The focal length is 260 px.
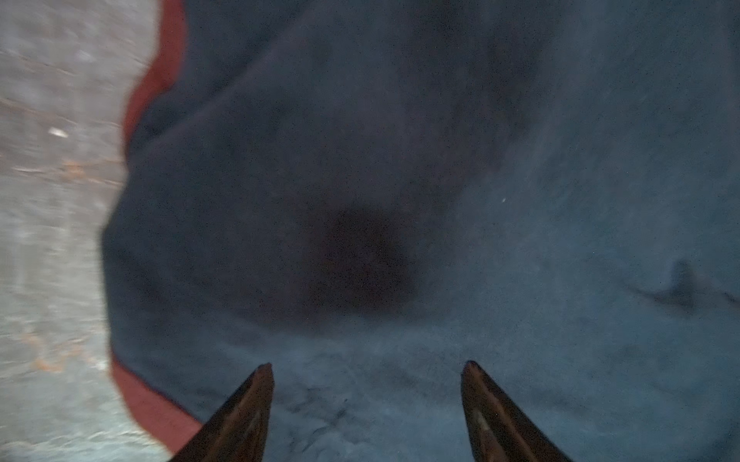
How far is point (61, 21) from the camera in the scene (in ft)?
0.45

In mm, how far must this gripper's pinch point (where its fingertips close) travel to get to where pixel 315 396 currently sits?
81

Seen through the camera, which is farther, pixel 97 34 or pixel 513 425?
pixel 97 34

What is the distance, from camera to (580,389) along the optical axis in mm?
152

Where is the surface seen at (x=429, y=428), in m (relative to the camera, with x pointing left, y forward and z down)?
(-0.037, 0.157, 0.113)

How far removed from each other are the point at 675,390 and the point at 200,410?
0.895 feet

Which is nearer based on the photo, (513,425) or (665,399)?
(513,425)

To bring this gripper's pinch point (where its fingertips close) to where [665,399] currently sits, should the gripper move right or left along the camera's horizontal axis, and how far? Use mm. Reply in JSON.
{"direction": "right", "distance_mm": 181}

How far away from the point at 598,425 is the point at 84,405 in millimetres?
301

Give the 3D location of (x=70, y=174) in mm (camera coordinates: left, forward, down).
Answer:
(163, 142, -28)

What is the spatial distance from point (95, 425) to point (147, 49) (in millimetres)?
201

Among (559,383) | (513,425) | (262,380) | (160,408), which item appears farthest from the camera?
(559,383)

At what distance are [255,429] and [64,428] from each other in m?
0.16

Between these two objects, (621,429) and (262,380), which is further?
(621,429)

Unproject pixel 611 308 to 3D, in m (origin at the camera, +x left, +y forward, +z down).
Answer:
(-0.134, 0.143, 0.041)

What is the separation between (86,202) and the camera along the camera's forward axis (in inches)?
5.64

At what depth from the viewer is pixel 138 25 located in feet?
0.46

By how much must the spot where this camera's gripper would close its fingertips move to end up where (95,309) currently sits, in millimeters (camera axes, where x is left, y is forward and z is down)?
(153, 52, -8)

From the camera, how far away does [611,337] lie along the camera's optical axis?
0.15 m

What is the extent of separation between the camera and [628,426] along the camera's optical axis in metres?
0.16

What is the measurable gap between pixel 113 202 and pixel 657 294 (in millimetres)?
301

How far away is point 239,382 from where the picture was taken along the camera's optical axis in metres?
0.14

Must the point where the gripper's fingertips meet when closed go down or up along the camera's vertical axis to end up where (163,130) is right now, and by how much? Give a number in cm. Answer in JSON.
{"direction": "up", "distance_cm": 10.0}

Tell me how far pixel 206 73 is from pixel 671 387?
321mm

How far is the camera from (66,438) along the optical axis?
0.15 metres

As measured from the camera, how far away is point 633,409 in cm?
15.6

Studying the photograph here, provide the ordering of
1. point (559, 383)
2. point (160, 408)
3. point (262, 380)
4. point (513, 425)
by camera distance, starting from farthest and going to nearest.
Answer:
point (559, 383), point (160, 408), point (262, 380), point (513, 425)
